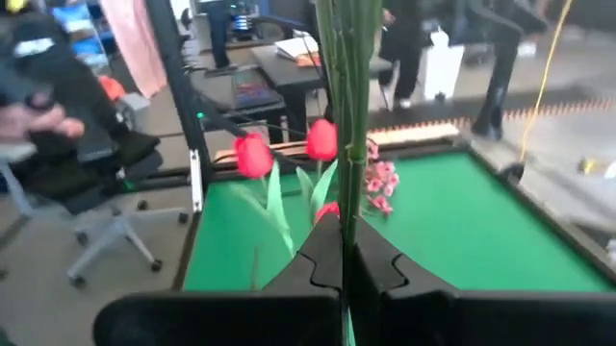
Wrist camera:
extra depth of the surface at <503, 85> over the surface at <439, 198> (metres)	1.826
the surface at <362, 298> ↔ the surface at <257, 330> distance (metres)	0.046
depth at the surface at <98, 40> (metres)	4.128
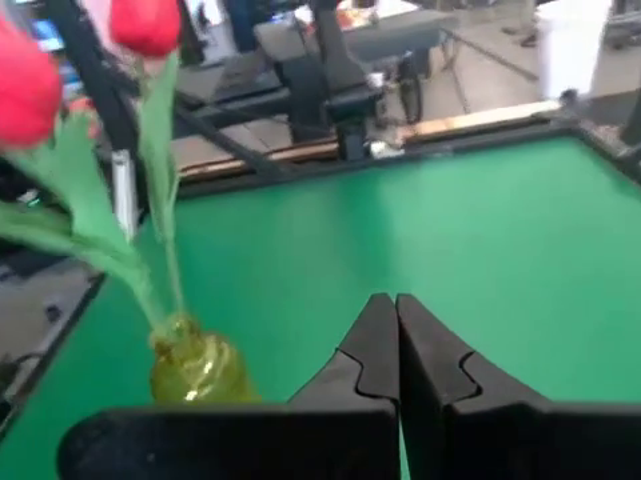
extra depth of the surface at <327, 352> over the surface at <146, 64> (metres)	0.165
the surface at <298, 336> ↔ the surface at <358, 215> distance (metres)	0.229
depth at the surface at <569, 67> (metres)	3.034
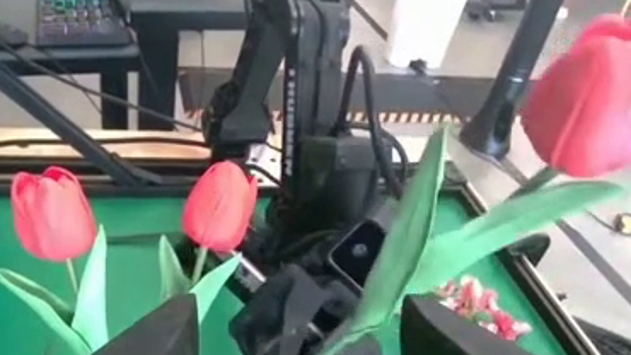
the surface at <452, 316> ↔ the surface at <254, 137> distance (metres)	0.628
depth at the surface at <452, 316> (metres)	0.095
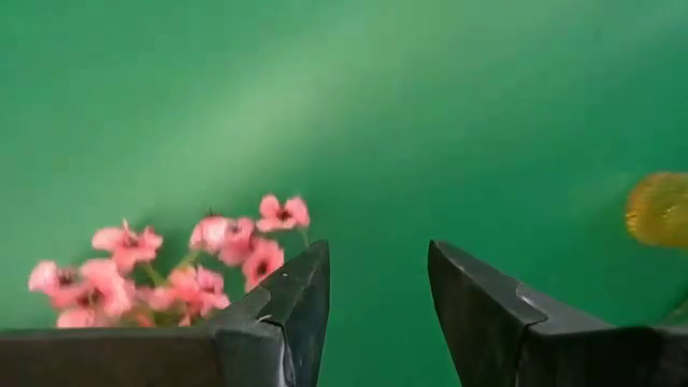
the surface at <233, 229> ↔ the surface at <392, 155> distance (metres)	0.129
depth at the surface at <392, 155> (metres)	0.267
